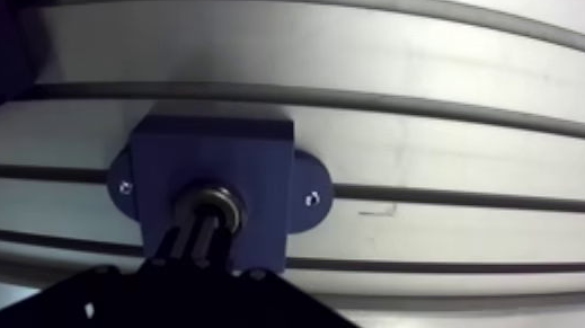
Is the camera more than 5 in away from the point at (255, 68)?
yes
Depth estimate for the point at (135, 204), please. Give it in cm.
Somewhere near 21.7 cm.
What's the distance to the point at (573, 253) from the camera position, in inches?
It's about 9.8 in away.
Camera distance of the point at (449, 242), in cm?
It's 24.2 cm away.
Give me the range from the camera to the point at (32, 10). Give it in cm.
About 18.1 cm from the camera.
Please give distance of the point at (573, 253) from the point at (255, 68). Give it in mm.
Roughly 241 mm.
